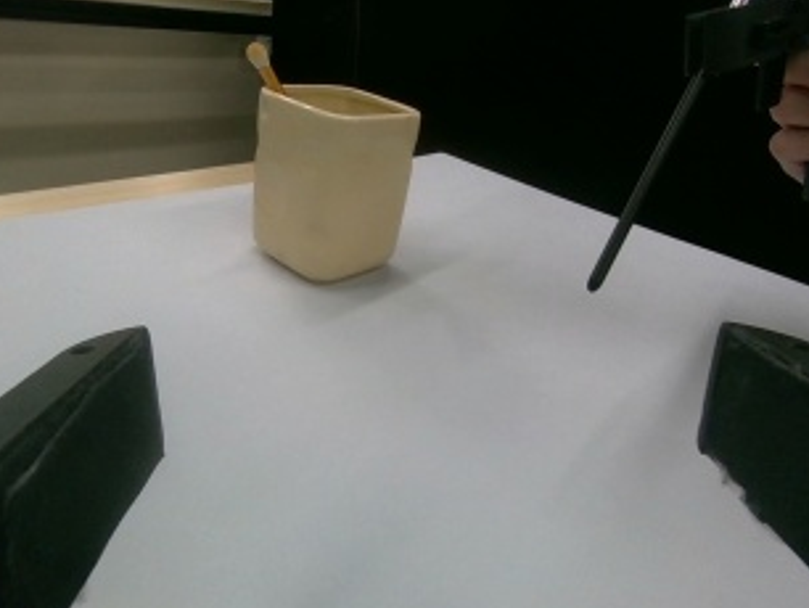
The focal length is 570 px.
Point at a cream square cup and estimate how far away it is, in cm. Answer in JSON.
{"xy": [337, 130], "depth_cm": 32.1}
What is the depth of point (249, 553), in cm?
20.0
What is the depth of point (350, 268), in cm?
37.8
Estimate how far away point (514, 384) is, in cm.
31.5
